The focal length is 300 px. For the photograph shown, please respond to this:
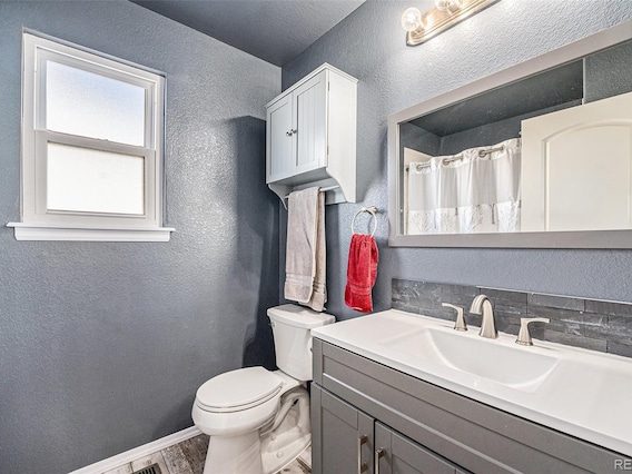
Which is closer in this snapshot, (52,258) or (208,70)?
(52,258)

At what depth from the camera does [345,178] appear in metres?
1.61

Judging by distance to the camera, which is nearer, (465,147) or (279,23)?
(465,147)

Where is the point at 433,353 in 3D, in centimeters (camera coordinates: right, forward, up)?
(46, 114, -45)

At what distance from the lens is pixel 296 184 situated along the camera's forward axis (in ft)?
6.74

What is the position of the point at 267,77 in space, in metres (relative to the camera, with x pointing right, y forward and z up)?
(-0.35, 2.22, 1.18)

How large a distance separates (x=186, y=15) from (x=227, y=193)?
104 cm

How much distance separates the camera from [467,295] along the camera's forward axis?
1.18 meters

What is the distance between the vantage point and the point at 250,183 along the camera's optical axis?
7.01 ft

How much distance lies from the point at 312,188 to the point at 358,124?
0.45 meters

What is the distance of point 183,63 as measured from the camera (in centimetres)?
187

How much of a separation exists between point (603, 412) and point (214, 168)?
205 cm

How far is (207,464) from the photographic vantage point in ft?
4.79

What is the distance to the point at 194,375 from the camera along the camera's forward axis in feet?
6.25

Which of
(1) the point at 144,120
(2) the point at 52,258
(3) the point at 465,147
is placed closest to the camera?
(3) the point at 465,147

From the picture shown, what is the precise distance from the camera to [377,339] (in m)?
1.08

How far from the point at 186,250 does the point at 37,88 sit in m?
1.04

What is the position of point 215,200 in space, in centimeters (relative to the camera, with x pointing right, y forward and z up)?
(-65, 199, 24)

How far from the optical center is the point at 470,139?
1203mm

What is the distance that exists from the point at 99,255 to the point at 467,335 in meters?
1.80

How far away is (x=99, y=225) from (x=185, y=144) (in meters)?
0.66

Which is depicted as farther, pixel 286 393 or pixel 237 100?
pixel 237 100

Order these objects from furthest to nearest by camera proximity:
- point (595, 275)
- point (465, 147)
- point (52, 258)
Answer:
point (52, 258) > point (465, 147) > point (595, 275)
